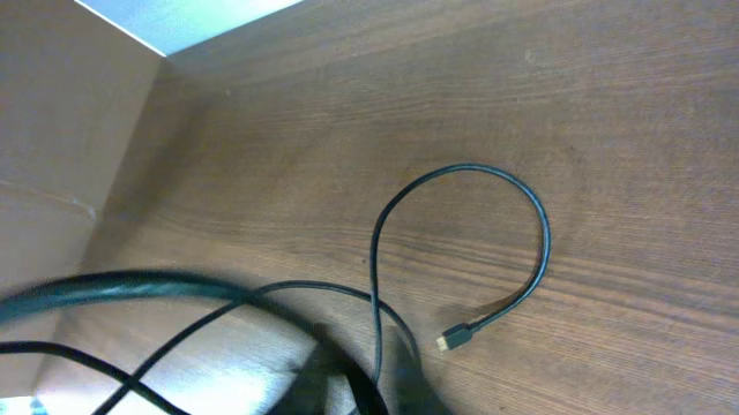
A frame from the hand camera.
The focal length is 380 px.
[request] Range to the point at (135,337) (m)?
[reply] 0.605
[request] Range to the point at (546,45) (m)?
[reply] 0.354
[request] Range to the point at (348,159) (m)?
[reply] 0.455
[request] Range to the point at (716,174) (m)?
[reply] 0.251
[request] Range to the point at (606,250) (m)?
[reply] 0.273
